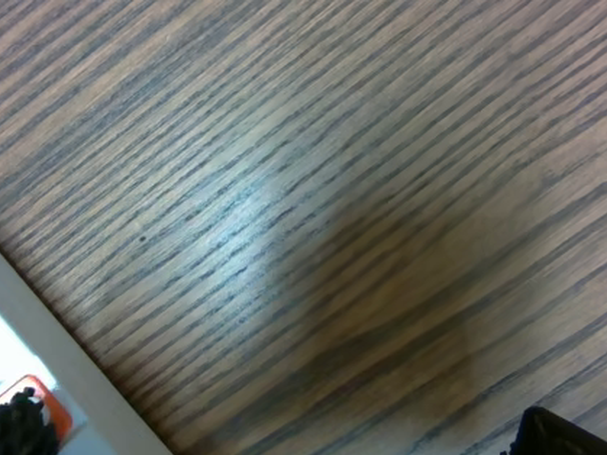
In gripper coordinates, how is the white strip at (63, 331) offset from the fingertips? (in cm) left: 5.8, up: 0.5, forward: 2.8
Relative to where the hand is now, is the red switch at (57, 415) left or right? left
How far should I advance the hand so its fingertips are level with the red switch at (57, 415)? (in cm) Digits only. 0.7
